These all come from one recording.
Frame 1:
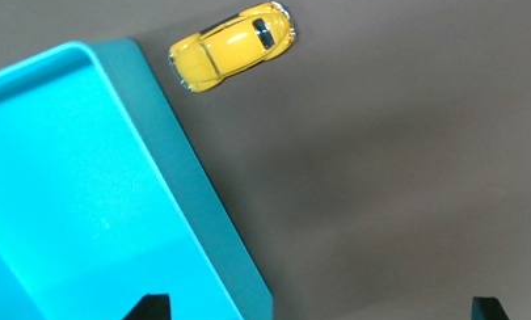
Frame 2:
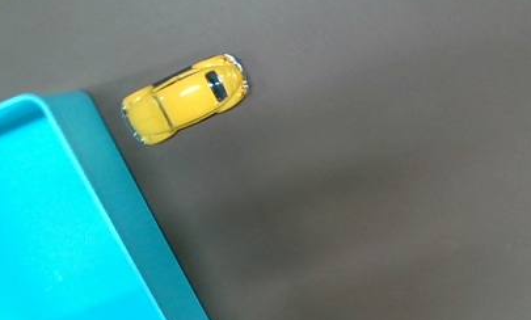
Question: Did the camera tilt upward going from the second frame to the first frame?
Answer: no

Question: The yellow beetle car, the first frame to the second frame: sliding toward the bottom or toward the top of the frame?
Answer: toward the bottom

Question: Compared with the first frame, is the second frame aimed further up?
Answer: yes

